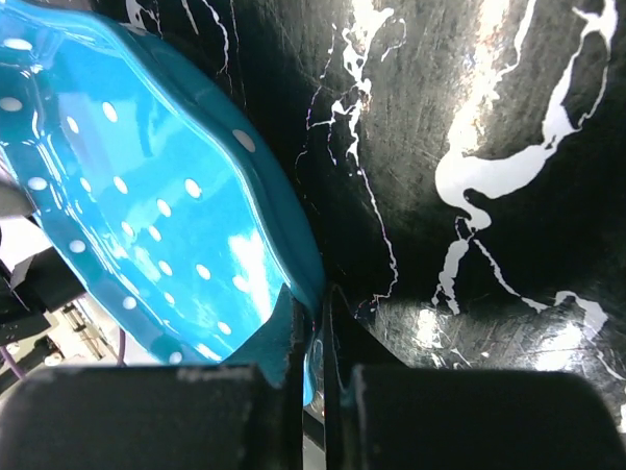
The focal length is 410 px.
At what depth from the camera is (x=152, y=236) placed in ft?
0.653

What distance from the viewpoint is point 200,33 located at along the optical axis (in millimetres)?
127

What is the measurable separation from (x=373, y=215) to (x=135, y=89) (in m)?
0.098

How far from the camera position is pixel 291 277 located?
0.116 metres

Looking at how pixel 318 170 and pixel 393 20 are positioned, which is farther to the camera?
pixel 318 170

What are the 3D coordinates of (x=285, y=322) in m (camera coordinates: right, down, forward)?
(-0.007, 0.023, 0.105)

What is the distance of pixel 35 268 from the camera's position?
16.48 inches

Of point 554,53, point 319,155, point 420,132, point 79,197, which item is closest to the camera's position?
point 554,53

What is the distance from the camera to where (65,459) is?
30 millimetres

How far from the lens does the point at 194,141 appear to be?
0.466 ft

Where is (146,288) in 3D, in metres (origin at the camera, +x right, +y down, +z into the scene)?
(-0.096, 0.031, 0.236)

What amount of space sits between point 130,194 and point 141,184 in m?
0.014

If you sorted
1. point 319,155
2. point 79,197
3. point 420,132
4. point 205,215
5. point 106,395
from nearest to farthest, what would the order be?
1. point 106,395
2. point 420,132
3. point 319,155
4. point 205,215
5. point 79,197

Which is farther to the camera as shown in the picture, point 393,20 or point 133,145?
point 133,145

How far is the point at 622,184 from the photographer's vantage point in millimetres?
69

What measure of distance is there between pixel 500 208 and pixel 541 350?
1.55 inches

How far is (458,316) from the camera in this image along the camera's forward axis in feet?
0.368

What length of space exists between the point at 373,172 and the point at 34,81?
0.171 m

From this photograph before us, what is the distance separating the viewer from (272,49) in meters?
0.110

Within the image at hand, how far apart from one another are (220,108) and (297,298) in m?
0.058

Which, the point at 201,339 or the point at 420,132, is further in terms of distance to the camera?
the point at 201,339

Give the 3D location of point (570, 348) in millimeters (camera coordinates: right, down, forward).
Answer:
(60, 26, 93)

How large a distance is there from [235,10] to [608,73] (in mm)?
91
